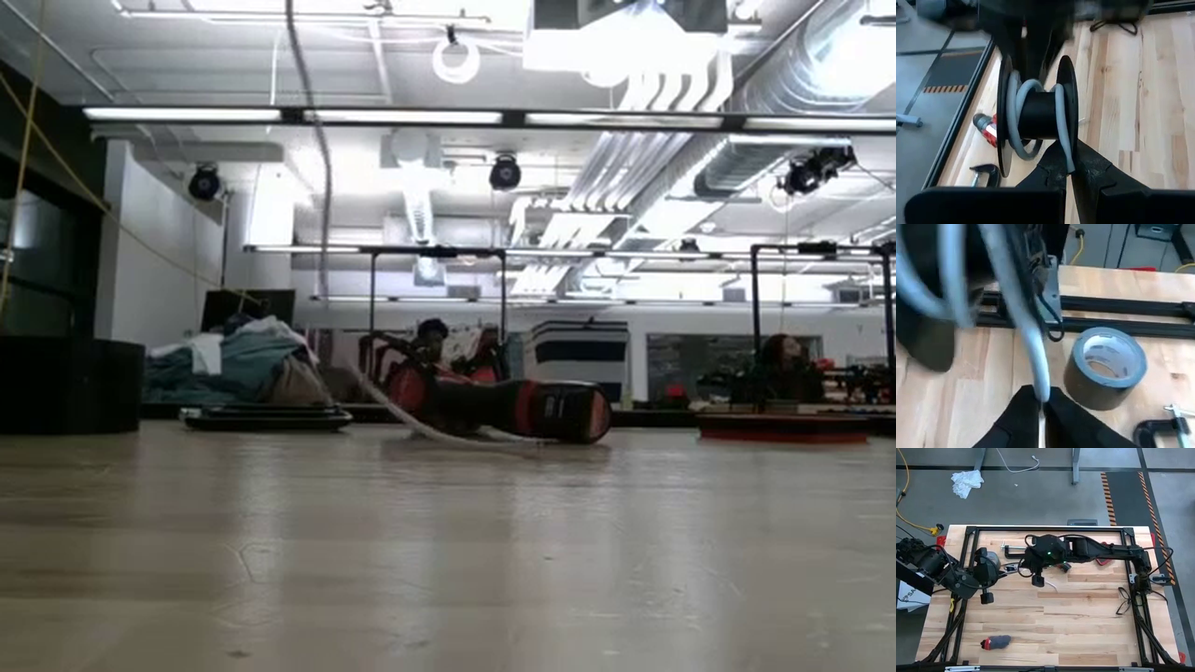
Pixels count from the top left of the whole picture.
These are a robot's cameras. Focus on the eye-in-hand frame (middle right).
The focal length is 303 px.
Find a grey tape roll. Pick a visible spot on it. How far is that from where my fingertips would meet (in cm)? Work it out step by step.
Where the fingertips would meet: pixel (1041, 398), depth ~ 10.9 cm
Grey tape roll: pixel (1107, 368), depth ~ 49.4 cm
Ahead = object depth - fingertip depth = 49.4 - 10.9 = 38.5 cm
Right of the fingertips ~ 14.6 cm
Down from the fingertips ~ 1.6 cm
Straight-line distance = sqrt(ahead**2 + right**2 + down**2) = sqrt(38.5**2 + 14.6**2 + 1.6**2) = 41.2 cm
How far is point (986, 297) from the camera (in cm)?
56.7
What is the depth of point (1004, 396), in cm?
46.5
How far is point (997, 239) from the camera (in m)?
0.066
